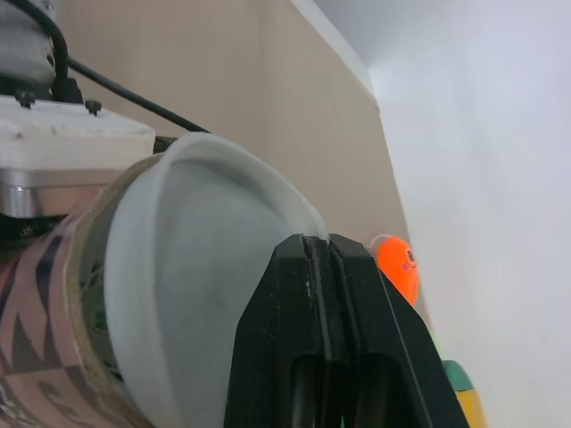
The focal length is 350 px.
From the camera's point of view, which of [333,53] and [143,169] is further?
[333,53]

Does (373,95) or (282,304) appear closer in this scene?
(282,304)

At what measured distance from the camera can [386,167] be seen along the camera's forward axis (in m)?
0.689

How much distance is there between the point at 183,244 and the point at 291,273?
0.032 metres

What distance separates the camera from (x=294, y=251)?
7.6 cm

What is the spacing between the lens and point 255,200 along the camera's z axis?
0.340 feet

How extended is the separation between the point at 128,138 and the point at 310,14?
2.224 ft

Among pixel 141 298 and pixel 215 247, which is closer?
pixel 141 298

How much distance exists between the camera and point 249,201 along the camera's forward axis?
0.103m

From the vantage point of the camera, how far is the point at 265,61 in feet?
1.462

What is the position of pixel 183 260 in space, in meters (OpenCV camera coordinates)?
(-0.025, 0.011, 0.086)

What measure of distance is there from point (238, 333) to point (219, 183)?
0.048m

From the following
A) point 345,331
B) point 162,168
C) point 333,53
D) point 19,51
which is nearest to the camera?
point 345,331

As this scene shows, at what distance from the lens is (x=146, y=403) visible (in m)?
0.063

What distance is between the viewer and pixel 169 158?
86 millimetres

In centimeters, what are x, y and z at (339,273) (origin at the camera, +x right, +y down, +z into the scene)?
(1.0, 1.2, 7.1)

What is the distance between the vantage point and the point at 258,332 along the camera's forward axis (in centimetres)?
6.0

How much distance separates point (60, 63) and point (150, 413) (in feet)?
0.514

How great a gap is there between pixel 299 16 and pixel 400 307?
2.150ft

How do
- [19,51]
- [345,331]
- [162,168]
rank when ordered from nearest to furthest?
[345,331]
[162,168]
[19,51]

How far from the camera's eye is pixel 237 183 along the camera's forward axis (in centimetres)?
10.1

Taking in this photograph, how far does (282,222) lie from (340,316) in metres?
0.047

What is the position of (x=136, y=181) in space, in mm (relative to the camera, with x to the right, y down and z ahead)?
(-35, -8, 82)
